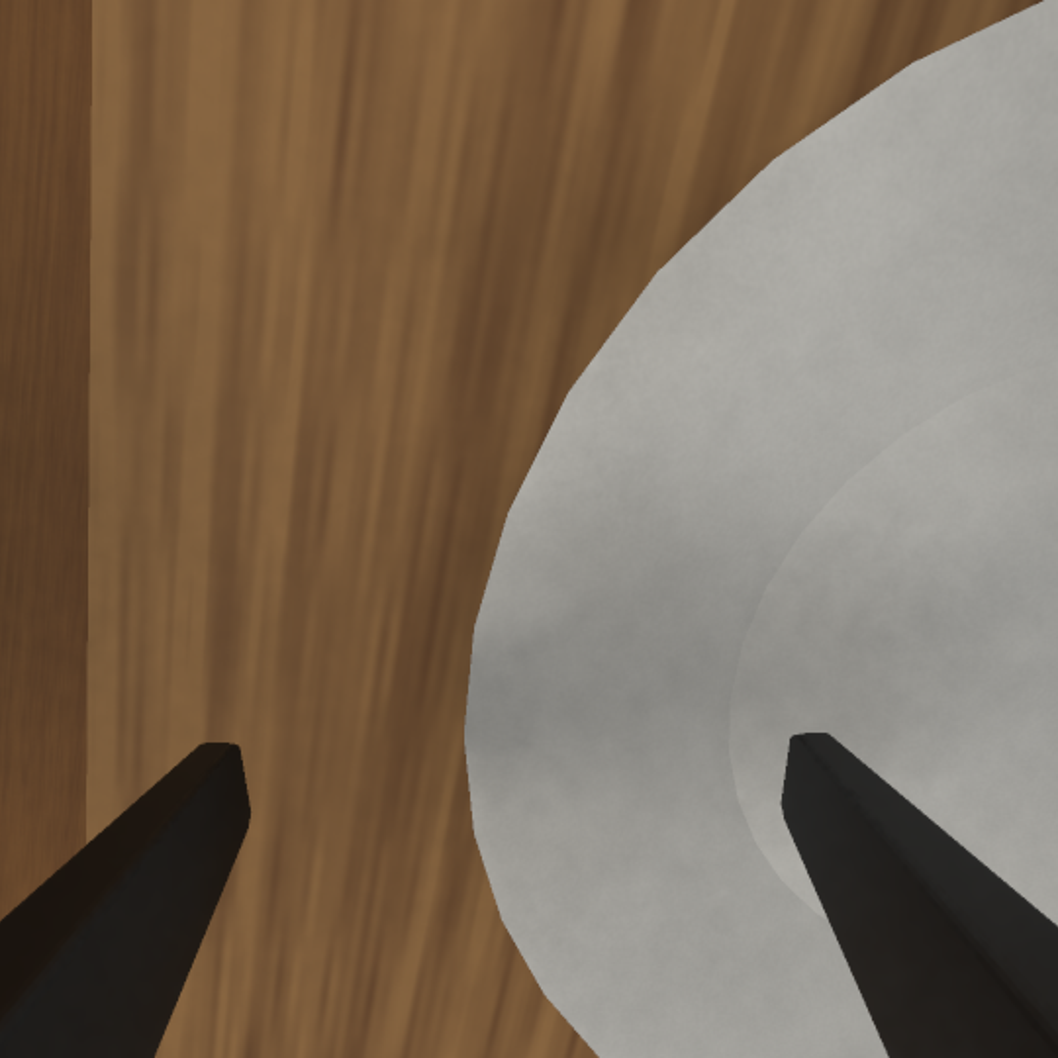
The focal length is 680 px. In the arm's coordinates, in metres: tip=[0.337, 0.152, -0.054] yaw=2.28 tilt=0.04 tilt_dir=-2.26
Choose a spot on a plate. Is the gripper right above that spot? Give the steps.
Plate: pixel (888, 549)
Spot straight below the gripper: (516, 705)
Error right in the picture ~ 0.062 m
Error up in the picture ~ 0.021 m
Picture right, in the arm's axes = (cos(yaw), sin(yaw)) = (cos(2.28), sin(2.28)) = (-0.651, 0.759)
Picture up, in the arm's axes = (-sin(yaw), cos(yaw)) = (-0.759, -0.651)
Move = error right * picture right + error up * picture up = 0.062 * (-0.651, 0.759) + 0.021 * (-0.759, -0.651) = (-0.056, 0.033) m
New position = tip + move = (0.337, 0.152) + (-0.056, 0.033) = (0.281, 0.185) m
Length of the move = sqrt((-0.056)**2 + 0.033**2) = 0.065 m
Lined up (within 0.02 m)? 0.065 >= 0.02, so no
